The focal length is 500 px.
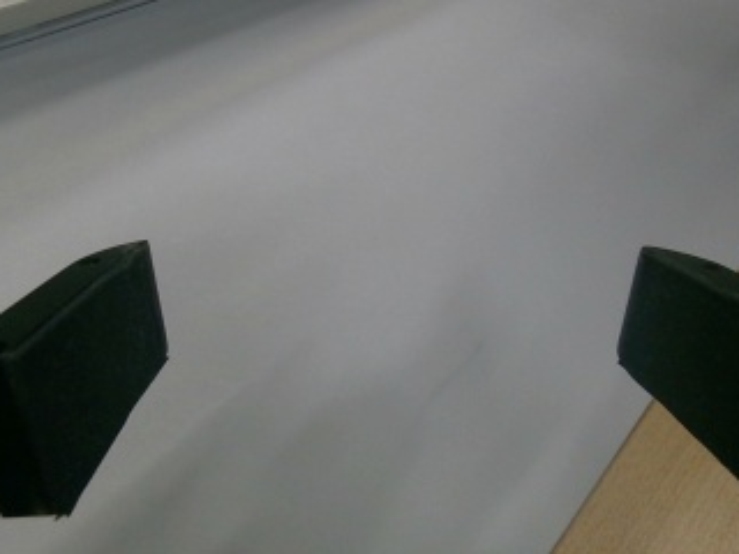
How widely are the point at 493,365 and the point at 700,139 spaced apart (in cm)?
15.9

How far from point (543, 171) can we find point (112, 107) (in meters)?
0.165

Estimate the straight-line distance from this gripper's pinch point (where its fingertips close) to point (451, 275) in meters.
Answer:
0.053

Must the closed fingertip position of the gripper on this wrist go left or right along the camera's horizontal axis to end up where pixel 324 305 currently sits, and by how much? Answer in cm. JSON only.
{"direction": "left", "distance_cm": 2.1}

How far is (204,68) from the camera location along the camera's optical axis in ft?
0.664

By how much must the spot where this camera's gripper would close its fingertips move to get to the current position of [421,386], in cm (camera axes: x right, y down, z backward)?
(0.7, 2.8, -2.7)

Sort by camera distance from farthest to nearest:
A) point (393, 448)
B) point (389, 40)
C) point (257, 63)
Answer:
point (389, 40) > point (257, 63) > point (393, 448)

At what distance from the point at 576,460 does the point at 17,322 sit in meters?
0.130

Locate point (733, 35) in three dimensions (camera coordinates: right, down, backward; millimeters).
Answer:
(199, -132, -277)

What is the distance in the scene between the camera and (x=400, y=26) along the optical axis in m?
0.238

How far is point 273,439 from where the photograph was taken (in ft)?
0.412

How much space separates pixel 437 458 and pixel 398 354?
0.030 meters

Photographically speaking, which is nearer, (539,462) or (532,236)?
(539,462)

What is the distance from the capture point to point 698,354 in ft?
0.253

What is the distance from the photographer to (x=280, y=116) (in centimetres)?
19.2

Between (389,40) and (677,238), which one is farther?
(389,40)

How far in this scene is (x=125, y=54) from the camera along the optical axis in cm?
20.1

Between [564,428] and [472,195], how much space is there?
0.086 m

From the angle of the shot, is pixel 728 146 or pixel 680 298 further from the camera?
pixel 728 146

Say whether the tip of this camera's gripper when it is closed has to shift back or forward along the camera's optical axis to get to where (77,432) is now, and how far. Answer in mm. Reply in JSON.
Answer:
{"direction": "back", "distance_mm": 39}

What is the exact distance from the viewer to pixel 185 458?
12.0 cm

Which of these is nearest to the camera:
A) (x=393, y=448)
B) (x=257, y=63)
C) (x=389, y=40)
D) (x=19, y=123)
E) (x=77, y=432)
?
(x=77, y=432)

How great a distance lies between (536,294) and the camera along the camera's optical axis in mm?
163

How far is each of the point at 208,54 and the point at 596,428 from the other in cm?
20.0

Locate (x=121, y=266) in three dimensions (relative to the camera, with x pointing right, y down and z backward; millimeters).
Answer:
(-42, -2, -84)

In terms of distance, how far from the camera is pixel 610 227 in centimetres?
18.4

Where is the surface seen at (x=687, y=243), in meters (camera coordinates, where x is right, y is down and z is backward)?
(0.117, -0.012, -0.186)
